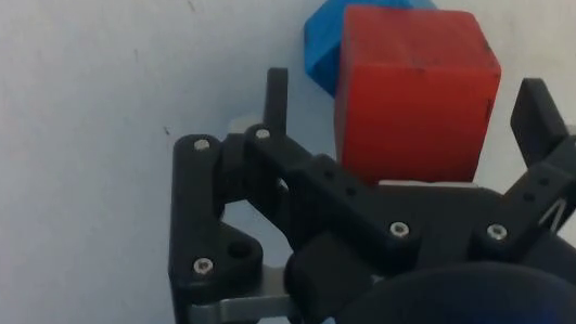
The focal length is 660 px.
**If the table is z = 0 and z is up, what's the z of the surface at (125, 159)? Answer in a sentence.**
Its height is 0.0 cm.

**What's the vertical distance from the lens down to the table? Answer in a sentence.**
It's 28.8 cm up.

